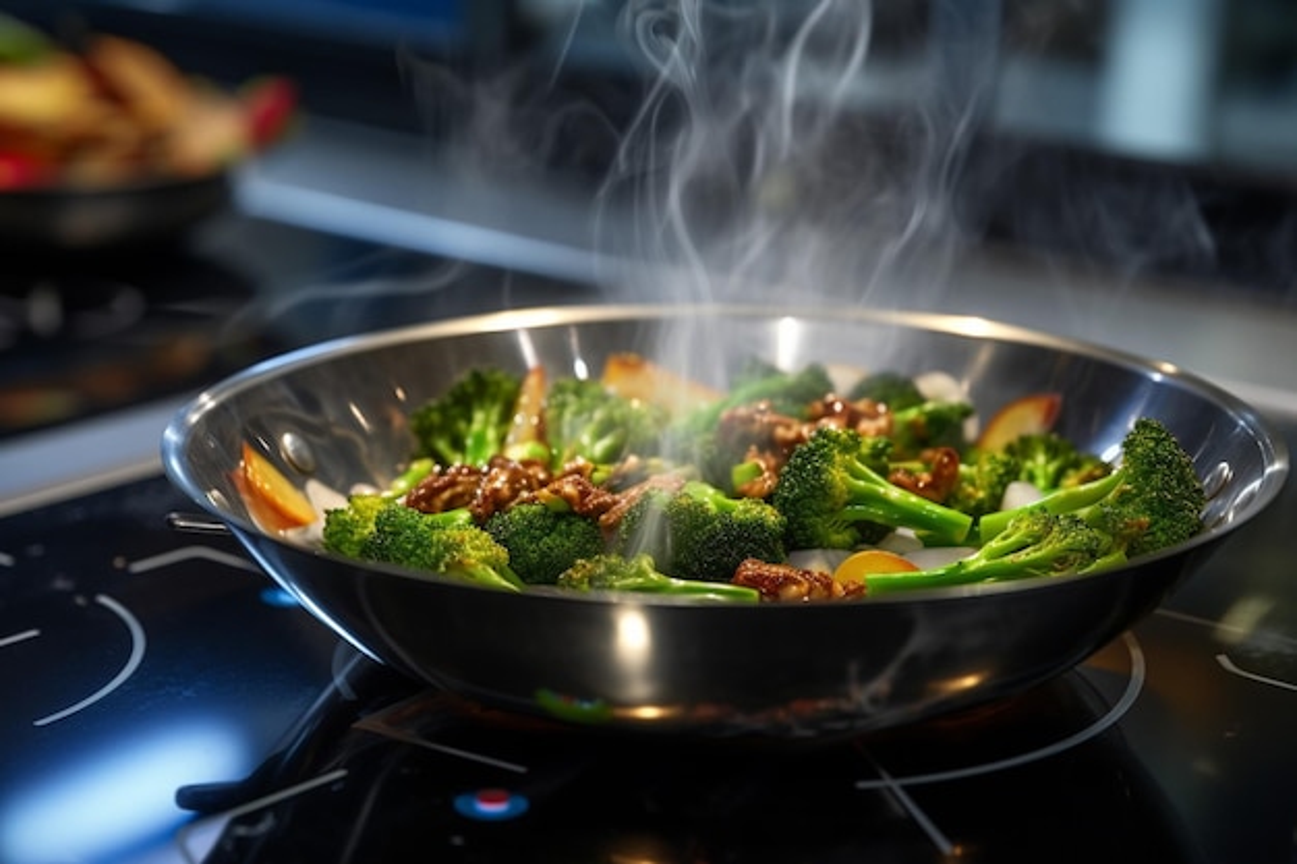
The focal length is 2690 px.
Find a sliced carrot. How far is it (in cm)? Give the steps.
Pixel: (655, 384)
Edge pixels: (603, 367), (717, 398)
Size in pixels = sqrt((717 - 603)**2 + (398 - 367)**2) = 118 px
Real size ~ 3.8 cm
Distance = focal length * real size / size in pixels = 2690 * 3.8 / 118 = 86.6 cm
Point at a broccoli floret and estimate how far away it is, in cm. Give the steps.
Pixel: (1010, 554)
Edge pixels: (865, 589), (1107, 535)
Size in pixels = sqrt((1107 - 865)**2 + (589 - 535)**2) = 248 px
Real size ~ 6.5 cm
Distance = focal length * real size / size in pixels = 2690 * 6.5 / 248 = 70.5 cm
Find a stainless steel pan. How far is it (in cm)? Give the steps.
Pixel: (709, 639)
Edge pixels: (170, 473), (1264, 506)
Size in pixels = sqrt((1264 - 170)**2 + (506 - 473)**2) = 1094 px
Real size ~ 26.9 cm
Distance = focal length * real size / size in pixels = 2690 * 26.9 / 1094 = 66.1 cm
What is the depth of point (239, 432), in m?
0.774
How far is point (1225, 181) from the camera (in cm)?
112.0
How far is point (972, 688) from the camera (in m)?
0.662
